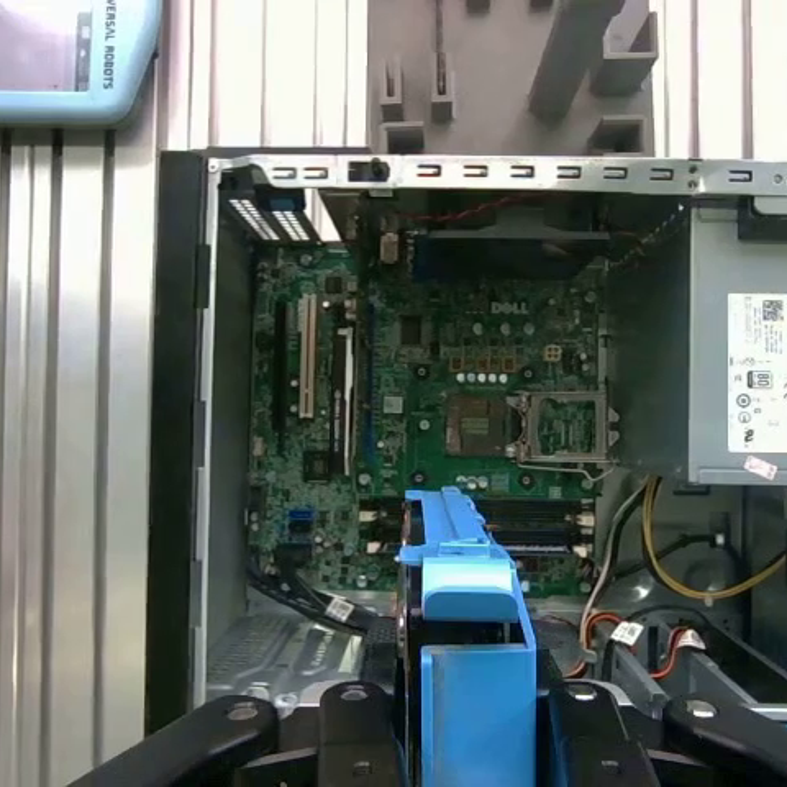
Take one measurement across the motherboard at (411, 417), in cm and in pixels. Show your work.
Real span ≈ 24.1 cm
Edges: (254, 413), (605, 424)
Span in pixels = sqrt((605 - 254)^2 + (424 - 413)^2) = 351 px
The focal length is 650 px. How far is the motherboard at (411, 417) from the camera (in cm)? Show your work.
Depth = focal length * real span / span in pixels = 650 * 24.1 / 351 = 44.6 cm
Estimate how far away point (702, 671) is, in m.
0.378
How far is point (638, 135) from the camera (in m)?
0.438
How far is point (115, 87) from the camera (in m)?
0.455
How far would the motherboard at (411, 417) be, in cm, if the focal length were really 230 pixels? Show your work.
Depth = focal length * real span / span in pixels = 230 * 24.1 / 351 = 15.8 cm
